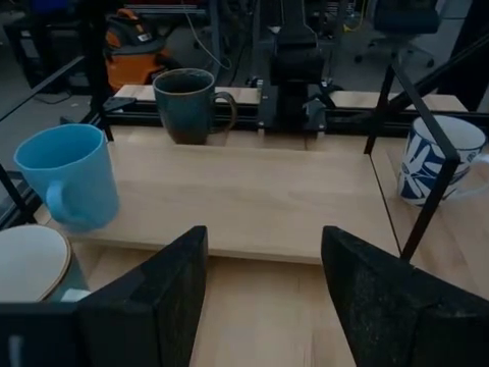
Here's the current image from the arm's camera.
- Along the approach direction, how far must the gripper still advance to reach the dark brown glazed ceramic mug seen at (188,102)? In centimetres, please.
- Looks like 42.4 cm.
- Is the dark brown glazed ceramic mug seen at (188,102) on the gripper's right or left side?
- Easy: left.
